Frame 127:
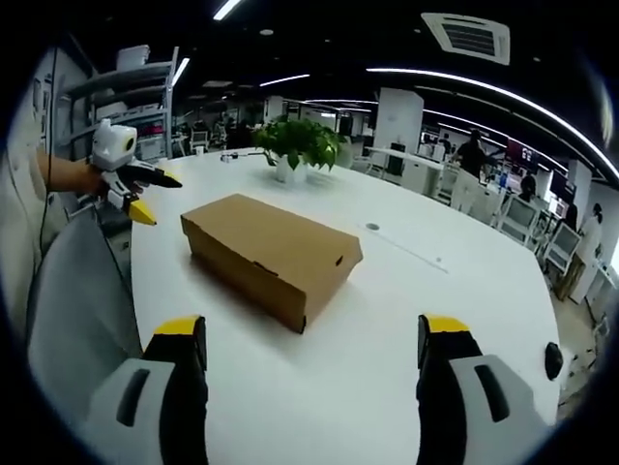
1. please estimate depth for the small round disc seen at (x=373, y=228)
55.9 centimeters
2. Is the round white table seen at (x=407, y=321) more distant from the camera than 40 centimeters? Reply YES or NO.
NO
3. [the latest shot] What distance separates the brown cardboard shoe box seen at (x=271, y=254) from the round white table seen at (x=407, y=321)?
24.2 centimeters
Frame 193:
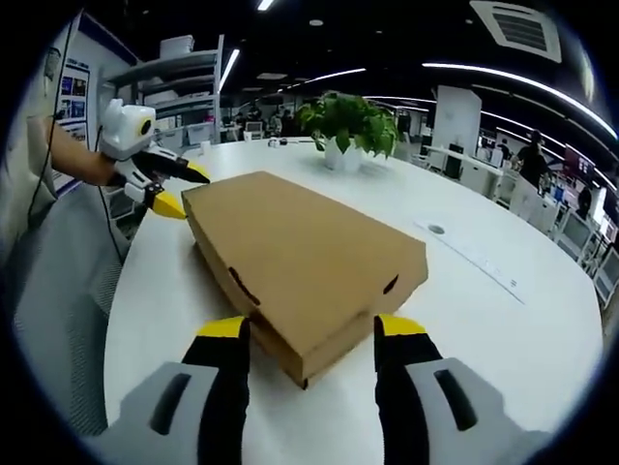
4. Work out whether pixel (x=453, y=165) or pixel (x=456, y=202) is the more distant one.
pixel (x=453, y=165)
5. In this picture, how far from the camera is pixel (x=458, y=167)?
353.4 centimeters
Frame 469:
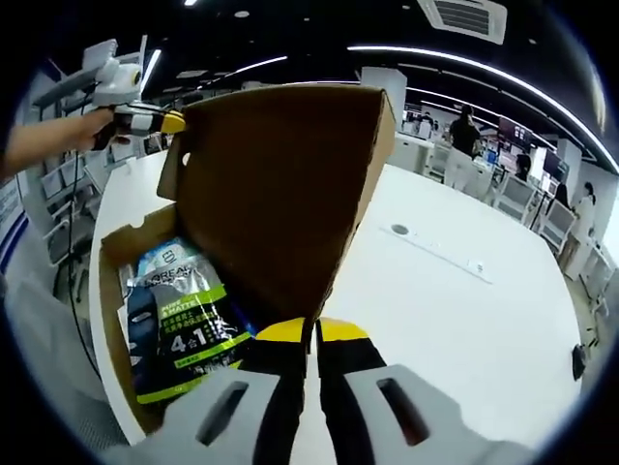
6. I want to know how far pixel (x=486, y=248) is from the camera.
38.0 centimeters
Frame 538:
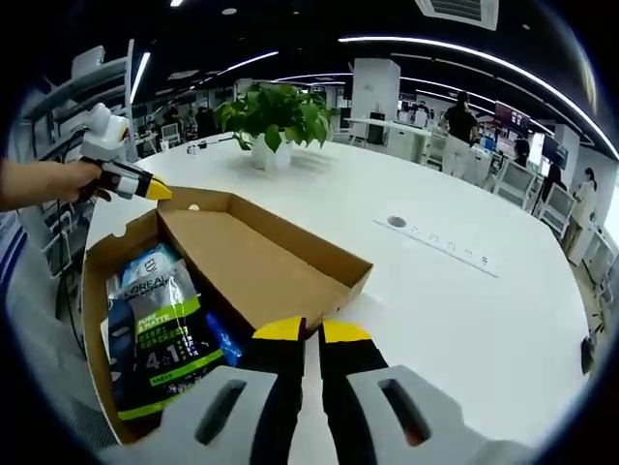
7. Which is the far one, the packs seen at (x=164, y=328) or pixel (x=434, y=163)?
pixel (x=434, y=163)
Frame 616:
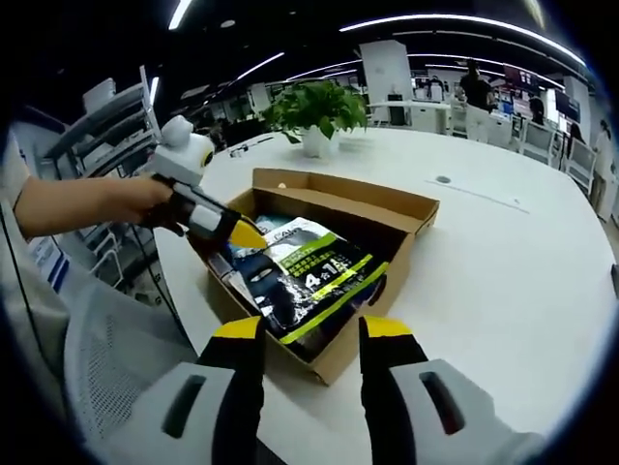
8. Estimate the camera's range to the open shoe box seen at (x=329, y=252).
21.8 centimeters
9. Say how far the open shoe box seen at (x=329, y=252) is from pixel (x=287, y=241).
5.9 centimeters
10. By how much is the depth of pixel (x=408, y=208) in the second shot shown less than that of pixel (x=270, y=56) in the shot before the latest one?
363.4 centimeters
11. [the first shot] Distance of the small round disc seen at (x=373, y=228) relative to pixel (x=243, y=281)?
40.0 centimeters
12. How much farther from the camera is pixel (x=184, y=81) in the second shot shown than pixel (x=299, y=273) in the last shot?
205.3 centimeters
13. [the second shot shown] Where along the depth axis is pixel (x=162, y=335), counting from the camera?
15.8 centimeters
